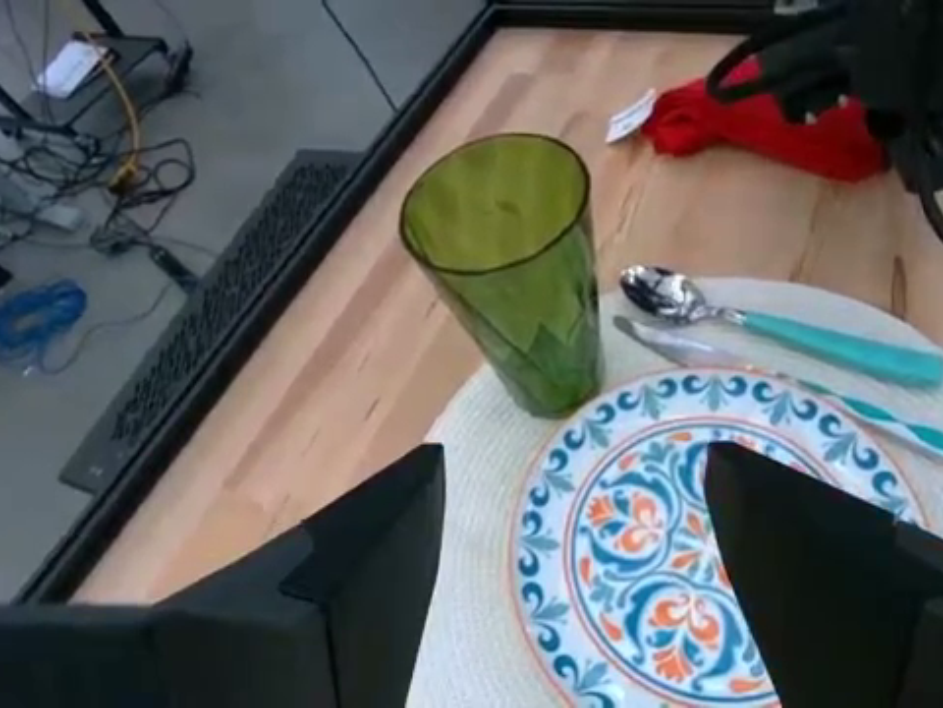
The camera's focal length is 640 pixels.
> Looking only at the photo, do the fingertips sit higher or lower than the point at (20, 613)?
In the photo, the fingertips appear higher than the point at (20, 613).
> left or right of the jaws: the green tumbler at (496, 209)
Left!
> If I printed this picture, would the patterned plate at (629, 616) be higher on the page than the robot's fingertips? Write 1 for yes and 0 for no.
0.
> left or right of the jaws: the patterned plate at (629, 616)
Right!
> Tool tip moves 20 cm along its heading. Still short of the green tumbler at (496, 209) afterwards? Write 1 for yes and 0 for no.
1
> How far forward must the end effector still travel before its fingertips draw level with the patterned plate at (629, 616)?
Something like 16.2 cm.
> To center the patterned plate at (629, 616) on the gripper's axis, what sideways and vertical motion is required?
The gripper should go 4.5 cm to the right and 17.7 cm down.
